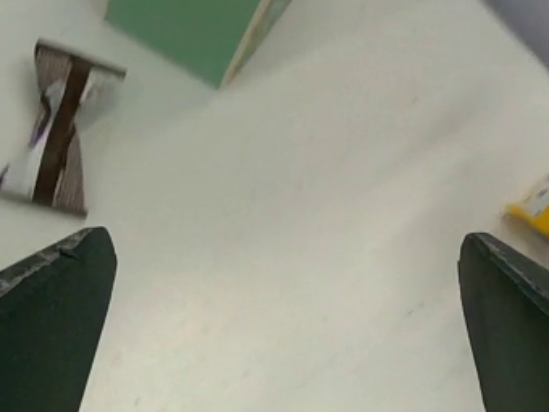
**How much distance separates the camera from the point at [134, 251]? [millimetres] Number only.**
432

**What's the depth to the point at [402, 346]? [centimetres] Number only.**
46.8

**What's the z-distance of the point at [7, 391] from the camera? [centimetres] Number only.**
10.4

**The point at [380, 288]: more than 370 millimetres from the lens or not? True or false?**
true

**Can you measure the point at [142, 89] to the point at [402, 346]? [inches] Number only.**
10.9

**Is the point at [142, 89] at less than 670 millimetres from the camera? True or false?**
true

